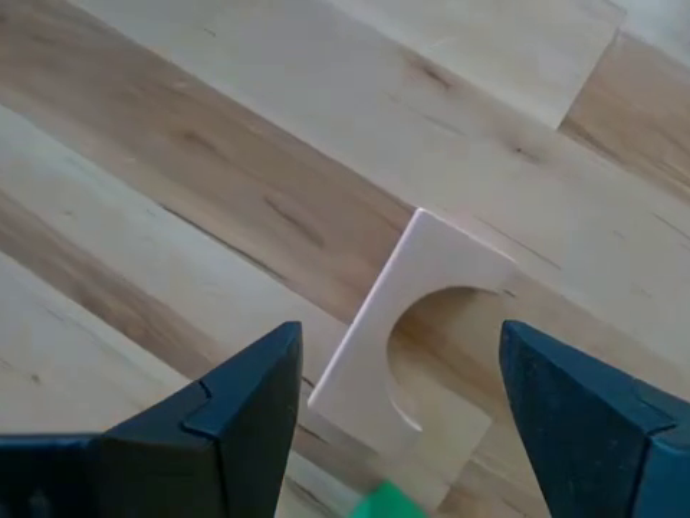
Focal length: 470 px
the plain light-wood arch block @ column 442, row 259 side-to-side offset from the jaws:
right by 1.4cm
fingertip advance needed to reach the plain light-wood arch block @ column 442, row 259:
4.4cm
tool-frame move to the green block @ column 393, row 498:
left by 0.1cm, down by 6.6cm and forward by 1.5cm
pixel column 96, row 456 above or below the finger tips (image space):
below
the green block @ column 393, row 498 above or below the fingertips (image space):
below
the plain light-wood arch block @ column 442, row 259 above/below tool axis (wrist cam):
up by 0.3cm
